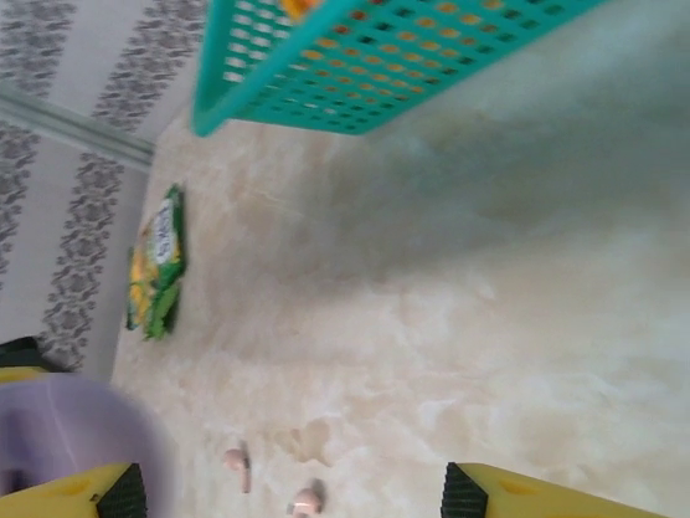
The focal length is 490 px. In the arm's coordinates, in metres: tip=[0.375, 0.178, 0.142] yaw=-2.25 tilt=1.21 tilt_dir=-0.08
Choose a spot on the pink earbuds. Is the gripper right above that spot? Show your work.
Pink earbuds: pixel (238, 463)
Going straight down, the gripper lands at: (621, 502)
Offset right in the image ≈ -0.246 m
Offset up in the image ≈ 0.036 m
Image right, in the arm's axes = (cos(yaw), sin(yaw)) = (cos(-2.25), sin(-2.25)) = (-0.628, -0.778)
Image up, in the arm's axes = (-sin(yaw), cos(yaw)) = (0.778, -0.628)
Move = offset right × image right + offset up × image up = -0.246 × (-0.628, -0.778) + 0.036 × (0.778, -0.628) = (0.182, 0.169) m
Goal = tip + move = (0.375, 0.178) + (0.182, 0.169) = (0.557, 0.347) m
Distance to move = √(0.182² + 0.169²) = 0.248 m
Lined up (within 0.02 m)? 0.248 ≥ 0.02, so no
